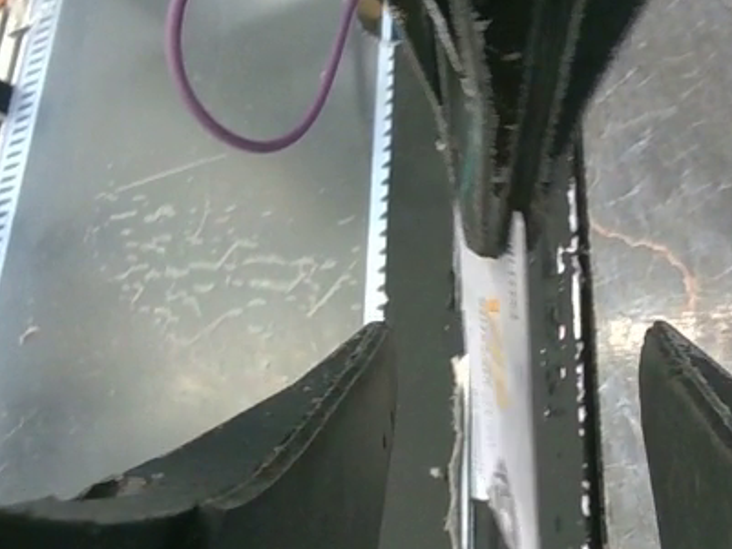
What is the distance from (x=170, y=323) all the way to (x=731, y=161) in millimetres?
359

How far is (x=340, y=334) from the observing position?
458 mm

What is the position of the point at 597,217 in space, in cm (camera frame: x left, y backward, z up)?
(-11.8, -38.8, 2.9)

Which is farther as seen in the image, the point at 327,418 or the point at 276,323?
the point at 276,323

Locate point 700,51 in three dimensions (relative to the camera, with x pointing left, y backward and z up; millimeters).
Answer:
(-171, -380, 115)

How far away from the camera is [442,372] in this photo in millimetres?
411

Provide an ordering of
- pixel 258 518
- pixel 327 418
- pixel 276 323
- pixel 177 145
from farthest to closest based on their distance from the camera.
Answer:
pixel 177 145, pixel 276 323, pixel 327 418, pixel 258 518

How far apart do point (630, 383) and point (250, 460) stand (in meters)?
0.300

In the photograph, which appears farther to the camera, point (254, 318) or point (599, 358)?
point (254, 318)

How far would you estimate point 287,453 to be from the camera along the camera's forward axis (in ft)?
0.291

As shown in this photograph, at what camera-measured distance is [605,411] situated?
1.174ft

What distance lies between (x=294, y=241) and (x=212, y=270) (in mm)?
65

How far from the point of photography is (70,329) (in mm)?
594

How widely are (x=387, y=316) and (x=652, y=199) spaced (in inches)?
6.21

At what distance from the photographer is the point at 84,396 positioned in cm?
56.4

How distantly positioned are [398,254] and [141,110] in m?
0.279

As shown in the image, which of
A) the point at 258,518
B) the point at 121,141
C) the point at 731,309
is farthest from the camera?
the point at 121,141

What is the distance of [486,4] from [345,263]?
0.369 meters

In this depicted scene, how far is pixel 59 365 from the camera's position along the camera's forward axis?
58.8 cm

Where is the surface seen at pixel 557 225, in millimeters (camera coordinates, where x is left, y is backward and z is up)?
(-100, -401, 26)

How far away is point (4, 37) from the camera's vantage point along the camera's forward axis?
779mm

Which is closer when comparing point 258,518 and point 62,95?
point 258,518

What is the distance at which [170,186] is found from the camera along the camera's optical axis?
0.581 meters
